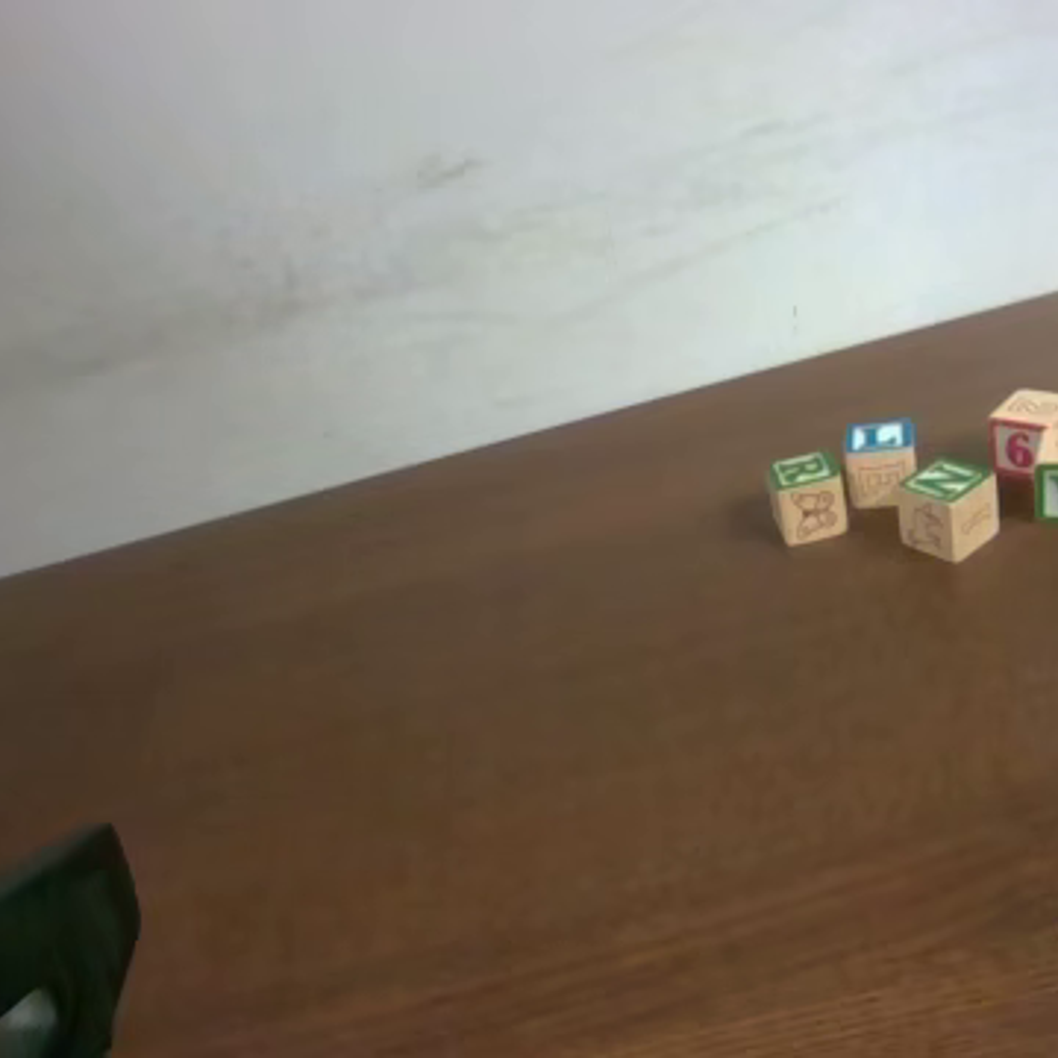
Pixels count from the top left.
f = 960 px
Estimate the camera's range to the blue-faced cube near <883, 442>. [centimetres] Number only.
44
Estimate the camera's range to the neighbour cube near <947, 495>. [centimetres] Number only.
39
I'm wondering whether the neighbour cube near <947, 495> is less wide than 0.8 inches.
no
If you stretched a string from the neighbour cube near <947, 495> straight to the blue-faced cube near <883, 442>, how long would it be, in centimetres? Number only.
6
